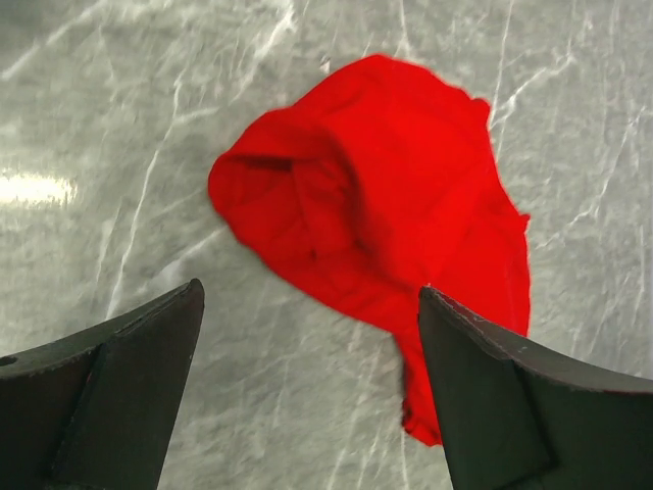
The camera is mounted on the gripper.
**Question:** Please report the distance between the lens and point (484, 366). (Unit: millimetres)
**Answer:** Its depth is about 89 mm.

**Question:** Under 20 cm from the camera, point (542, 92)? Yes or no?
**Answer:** no

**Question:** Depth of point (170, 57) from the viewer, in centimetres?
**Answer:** Approximately 24.1 cm.

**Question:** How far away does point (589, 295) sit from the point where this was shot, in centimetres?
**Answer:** Close to 51.5 cm.

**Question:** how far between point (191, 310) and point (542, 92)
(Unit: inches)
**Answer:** Roughly 18.6 in in a straight line.

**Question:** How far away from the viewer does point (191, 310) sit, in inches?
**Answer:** 5.4 in from the camera.

